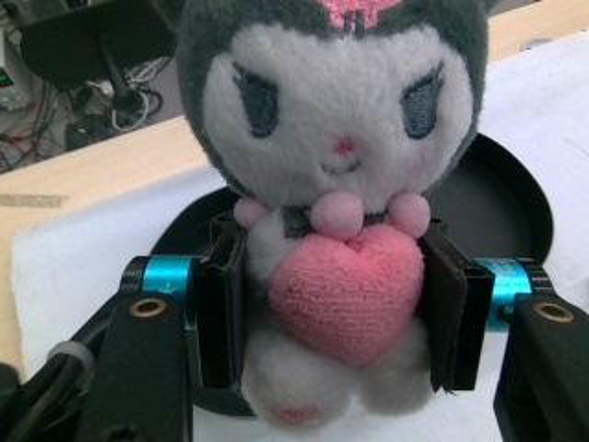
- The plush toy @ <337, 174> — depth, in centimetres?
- 6.0 cm.
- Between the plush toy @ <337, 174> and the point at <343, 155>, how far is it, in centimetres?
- 0.3 cm.
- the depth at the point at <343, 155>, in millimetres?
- 58 mm.
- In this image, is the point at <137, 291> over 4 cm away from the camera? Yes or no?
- Yes.
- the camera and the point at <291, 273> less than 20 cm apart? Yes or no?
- Yes.
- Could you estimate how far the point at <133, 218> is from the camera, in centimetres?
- 31.0 cm.
